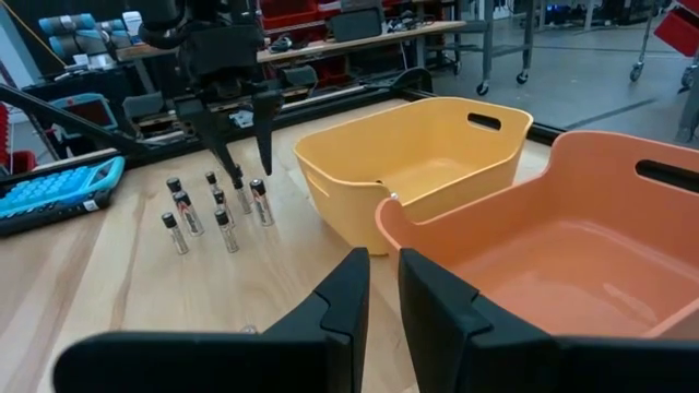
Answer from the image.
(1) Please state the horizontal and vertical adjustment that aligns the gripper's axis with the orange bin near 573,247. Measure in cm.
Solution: Move 16.1 cm right and 7.5 cm down.
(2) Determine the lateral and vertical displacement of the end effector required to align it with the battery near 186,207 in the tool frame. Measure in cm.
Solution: You'd move 17.9 cm left and 8.0 cm down.
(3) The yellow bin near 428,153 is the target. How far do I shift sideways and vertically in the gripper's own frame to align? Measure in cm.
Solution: You'd move 8.2 cm right and 4.4 cm down.
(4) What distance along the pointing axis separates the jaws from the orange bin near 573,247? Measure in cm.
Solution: Roughly 14.5 cm ahead of the tips.
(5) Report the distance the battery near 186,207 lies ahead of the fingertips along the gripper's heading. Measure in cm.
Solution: Close to 23.5 cm.
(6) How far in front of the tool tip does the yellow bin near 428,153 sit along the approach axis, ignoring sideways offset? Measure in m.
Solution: It's 0.325 m.
